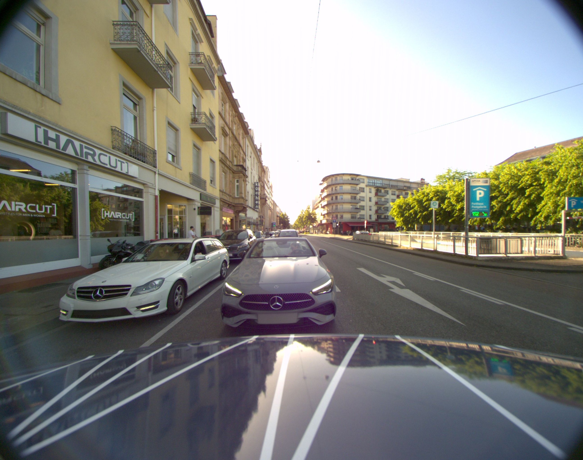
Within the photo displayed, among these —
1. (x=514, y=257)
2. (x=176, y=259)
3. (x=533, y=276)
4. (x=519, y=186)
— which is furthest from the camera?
(x=519, y=186)

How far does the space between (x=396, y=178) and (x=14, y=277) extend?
8981cm

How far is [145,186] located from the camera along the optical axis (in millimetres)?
9445

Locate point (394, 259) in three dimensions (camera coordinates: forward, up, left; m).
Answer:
(11.37, -1.50, -5.65)

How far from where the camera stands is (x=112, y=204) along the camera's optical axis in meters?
11.1

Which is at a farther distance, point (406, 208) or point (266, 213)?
point (266, 213)

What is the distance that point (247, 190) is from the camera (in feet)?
103

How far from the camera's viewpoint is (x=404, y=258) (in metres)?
12.0

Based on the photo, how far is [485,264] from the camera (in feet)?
30.1

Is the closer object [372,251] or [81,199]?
[81,199]

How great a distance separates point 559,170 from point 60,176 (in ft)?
92.2

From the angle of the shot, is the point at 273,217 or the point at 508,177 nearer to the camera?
the point at 508,177

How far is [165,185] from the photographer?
10.9 metres

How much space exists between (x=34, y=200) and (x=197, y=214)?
7.27 meters

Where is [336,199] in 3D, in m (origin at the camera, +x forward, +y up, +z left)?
(60.47, 9.75, -13.05)

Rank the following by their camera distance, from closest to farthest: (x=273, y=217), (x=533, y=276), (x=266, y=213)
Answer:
1. (x=533, y=276)
2. (x=266, y=213)
3. (x=273, y=217)

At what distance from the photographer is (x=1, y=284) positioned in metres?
4.90

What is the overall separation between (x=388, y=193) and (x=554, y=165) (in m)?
52.1

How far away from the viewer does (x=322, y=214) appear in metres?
72.4

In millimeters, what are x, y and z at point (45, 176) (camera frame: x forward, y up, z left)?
(7328, 2004, 8848)

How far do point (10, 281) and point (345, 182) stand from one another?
61.1 m

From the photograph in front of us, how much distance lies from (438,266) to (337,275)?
216 inches

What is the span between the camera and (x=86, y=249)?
263 inches
